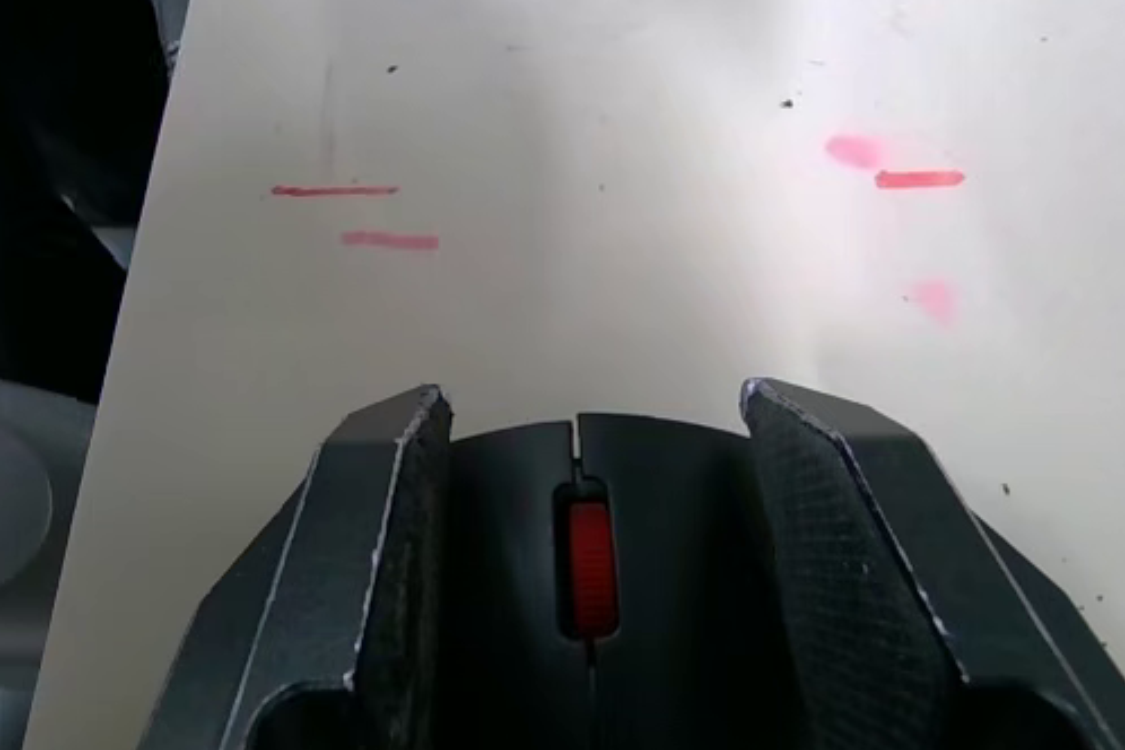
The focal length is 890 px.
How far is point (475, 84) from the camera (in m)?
0.152
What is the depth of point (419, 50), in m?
0.156
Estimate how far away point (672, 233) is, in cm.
13.5
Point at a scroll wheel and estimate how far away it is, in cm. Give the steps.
Location: (592, 552)
Edges: (590, 501), (596, 637)
Size in the image = sqrt((596 - 590)^2 + (637 - 501)^2) = 136 px
True size ≈ 1.4 cm
Distance from the camera = focal length * true size / size in the image = 890 * 1.4 / 136 = 9.2 cm
